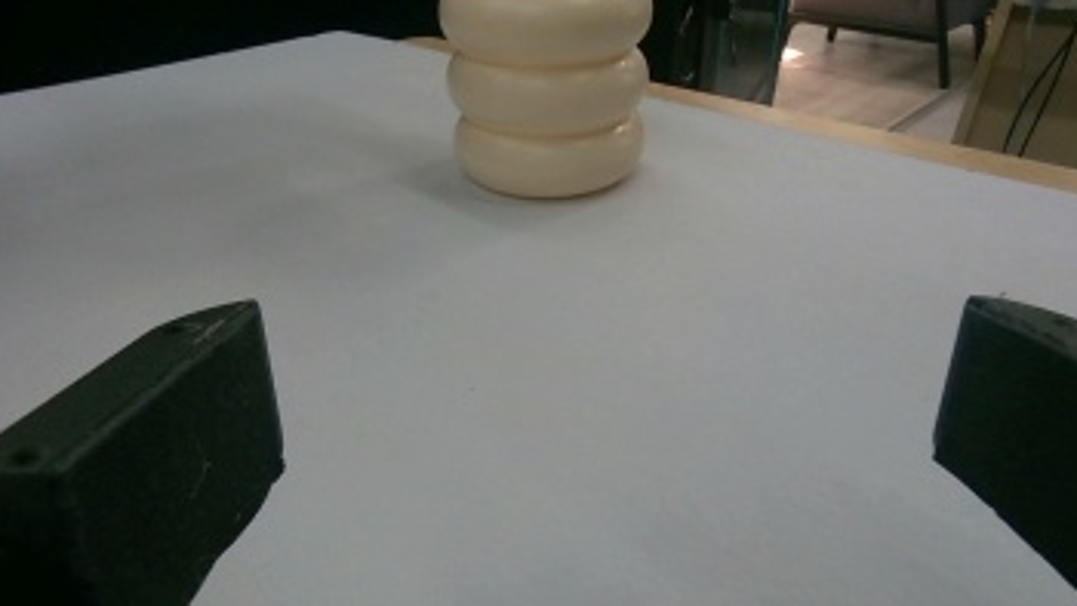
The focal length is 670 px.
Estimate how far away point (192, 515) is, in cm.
7.1
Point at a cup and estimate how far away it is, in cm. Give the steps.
Position in the image: (546, 81)
Opposite edges: (447, 83), (644, 83)
Apparent size = 644 − 447 = 197 px
Real size ≈ 9.6 cm
Distance from the camera = focal length × real size ÷ apparent size = 670 × 9.6 ÷ 197 = 32.6 cm
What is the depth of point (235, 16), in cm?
86.2
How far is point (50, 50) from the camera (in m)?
0.741
